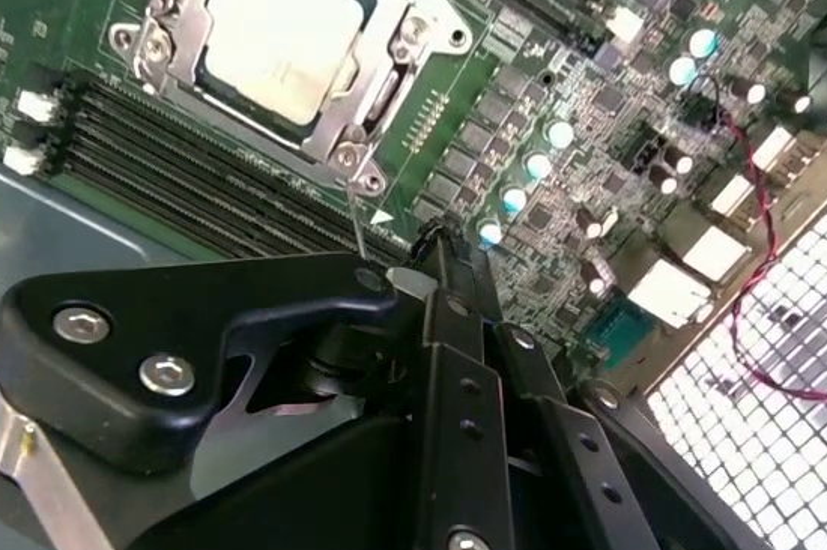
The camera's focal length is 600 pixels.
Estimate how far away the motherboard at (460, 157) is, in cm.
19.6
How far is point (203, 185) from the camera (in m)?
0.215
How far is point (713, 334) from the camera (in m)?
0.194
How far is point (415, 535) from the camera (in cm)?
6.5
